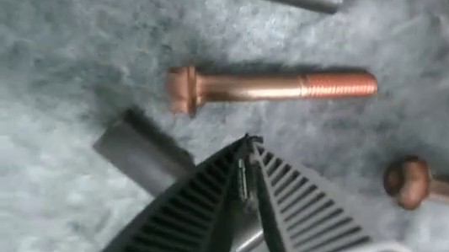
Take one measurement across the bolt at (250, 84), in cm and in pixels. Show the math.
Real size ≈ 7.0 cm
Edge pixels: (168, 93), (367, 72)
Size in pixels = √((367 − 168)² + (93 − 72)²) = 200 px
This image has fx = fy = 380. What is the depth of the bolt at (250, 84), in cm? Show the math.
Distance from the camera = focal length × real size / size in pixels = 380 × 7.0 / 200 = 13.3 cm
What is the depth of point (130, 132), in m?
0.123
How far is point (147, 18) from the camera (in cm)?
12.8
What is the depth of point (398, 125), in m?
0.142
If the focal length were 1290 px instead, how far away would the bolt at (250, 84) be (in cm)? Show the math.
Distance from the camera = focal length × real size / size in pixels = 1290 × 7.0 / 200 = 45.1 cm
